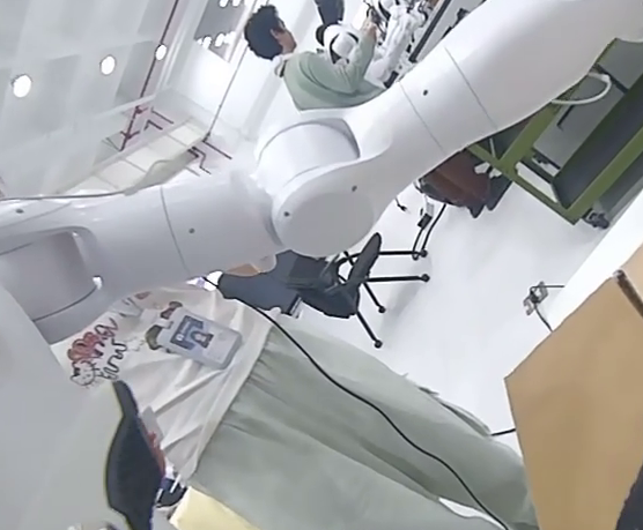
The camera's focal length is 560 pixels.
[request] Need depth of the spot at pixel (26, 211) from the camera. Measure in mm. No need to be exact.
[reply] 499 mm
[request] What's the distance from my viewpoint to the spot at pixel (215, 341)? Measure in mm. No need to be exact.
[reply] 834 mm
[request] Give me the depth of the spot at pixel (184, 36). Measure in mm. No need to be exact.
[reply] 6131 mm
